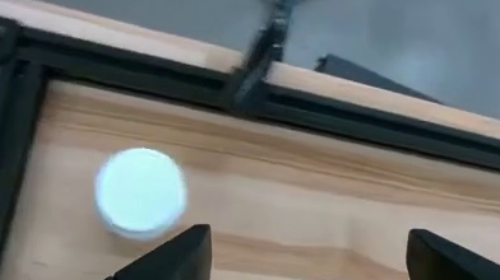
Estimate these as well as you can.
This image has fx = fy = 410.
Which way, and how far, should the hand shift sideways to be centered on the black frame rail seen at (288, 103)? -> With respect to the gripper tips, the lateral displacement of the black frame rail seen at (288, 103) is 4 millimetres left.
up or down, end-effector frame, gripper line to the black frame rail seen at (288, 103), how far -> Aligning the fingers with the black frame rail seen at (288, 103), as seen in the wrist camera, takes a vertical move of 10 millimetres up.
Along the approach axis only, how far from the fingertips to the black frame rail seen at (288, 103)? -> The along-axis distance from the fingertips to the black frame rail seen at (288, 103) works out to 168 millimetres.
